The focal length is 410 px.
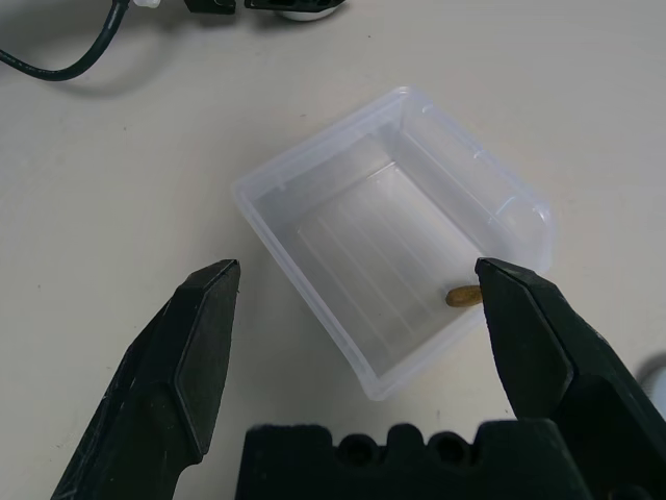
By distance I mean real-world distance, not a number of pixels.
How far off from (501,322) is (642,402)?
3.9 cm

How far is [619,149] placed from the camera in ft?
0.82

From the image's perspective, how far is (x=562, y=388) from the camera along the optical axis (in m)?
0.08

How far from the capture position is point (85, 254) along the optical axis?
0.23 metres

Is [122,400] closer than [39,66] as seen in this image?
Yes

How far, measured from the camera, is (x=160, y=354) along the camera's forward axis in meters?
0.08

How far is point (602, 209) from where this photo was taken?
23.1 centimetres

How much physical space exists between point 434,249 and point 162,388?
0.17 metres

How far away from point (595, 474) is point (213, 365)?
3.20 inches

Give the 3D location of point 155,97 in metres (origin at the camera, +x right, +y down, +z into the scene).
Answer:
(-0.122, -0.109, 0.292)

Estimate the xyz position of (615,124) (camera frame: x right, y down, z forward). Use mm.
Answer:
(187, -81, 261)

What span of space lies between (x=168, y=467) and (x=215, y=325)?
3.3 centimetres

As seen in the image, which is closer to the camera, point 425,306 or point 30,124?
point 425,306

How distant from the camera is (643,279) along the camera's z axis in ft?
0.69

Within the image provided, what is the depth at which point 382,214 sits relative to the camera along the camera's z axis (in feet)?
0.77

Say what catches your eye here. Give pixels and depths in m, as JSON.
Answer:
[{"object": "box", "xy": [305, 290], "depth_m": 0.200}]

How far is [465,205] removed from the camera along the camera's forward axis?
0.23 metres

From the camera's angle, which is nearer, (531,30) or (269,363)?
(269,363)
